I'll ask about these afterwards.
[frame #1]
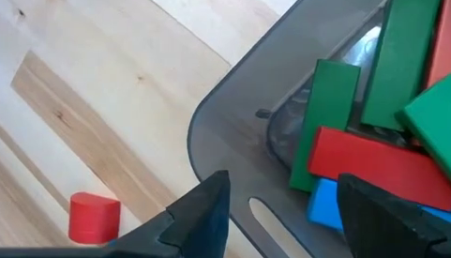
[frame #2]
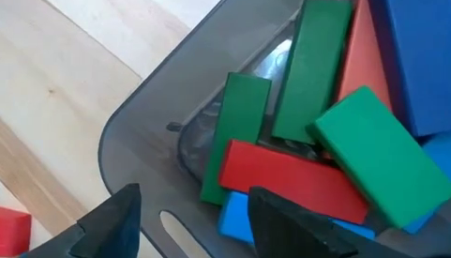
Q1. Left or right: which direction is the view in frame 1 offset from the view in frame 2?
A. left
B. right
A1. A. left

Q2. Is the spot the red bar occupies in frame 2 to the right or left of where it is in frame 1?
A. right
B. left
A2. B. left

